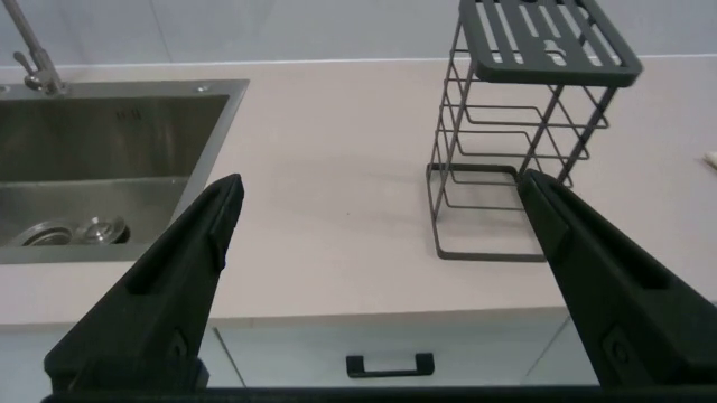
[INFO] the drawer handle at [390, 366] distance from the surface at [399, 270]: 5.6 inches
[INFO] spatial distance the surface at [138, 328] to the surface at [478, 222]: 15.2 inches
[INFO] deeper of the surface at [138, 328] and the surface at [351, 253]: The surface at [351, 253]
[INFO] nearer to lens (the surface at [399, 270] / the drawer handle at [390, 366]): The surface at [399, 270]
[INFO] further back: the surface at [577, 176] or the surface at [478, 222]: The surface at [577, 176]
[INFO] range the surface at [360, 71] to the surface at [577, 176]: 16.9 inches
